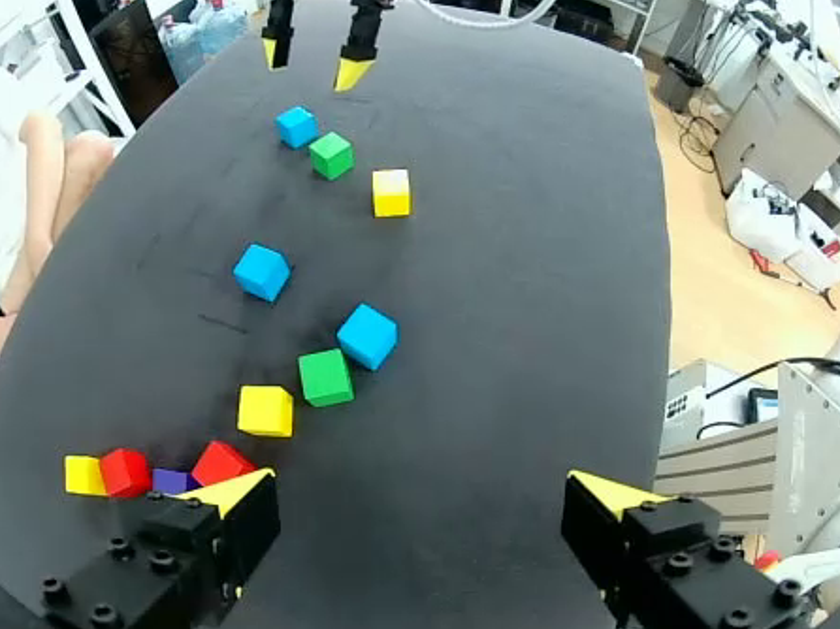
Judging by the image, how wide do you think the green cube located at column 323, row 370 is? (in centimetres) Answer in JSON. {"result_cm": 3.3}
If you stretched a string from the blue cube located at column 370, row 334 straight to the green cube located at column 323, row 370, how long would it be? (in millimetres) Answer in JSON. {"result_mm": 40}
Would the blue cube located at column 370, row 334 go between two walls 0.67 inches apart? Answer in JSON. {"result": false}
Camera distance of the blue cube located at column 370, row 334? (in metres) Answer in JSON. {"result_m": 0.267}
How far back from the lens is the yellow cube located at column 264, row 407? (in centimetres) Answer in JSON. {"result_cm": 24.5}
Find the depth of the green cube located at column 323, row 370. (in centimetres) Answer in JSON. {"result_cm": 25.7}
